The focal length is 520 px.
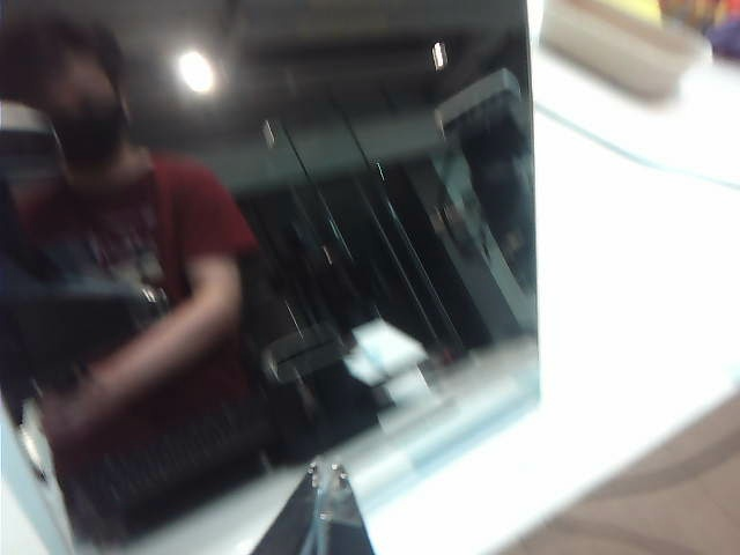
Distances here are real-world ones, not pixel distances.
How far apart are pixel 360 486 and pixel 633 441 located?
0.149 meters

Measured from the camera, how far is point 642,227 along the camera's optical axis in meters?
0.408

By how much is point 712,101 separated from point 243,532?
66.0 cm

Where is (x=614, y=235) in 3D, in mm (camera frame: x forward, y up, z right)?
(396, 34, 178)

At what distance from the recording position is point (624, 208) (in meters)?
0.422

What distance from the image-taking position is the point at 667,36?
1.952 ft

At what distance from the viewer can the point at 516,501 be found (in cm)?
24.0

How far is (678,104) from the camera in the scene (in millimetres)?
576

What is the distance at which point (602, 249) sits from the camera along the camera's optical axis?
0.380 metres

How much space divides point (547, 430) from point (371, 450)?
93mm

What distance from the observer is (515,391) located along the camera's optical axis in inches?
11.04

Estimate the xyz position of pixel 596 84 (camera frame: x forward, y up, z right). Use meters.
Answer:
(0.569, 0.211, 0.236)

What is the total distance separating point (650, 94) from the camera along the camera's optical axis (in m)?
0.579

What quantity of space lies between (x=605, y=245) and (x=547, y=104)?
199 millimetres

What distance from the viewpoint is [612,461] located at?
26.6 centimetres

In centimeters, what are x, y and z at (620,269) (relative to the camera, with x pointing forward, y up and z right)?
(36.8, 0.7, 17.0)
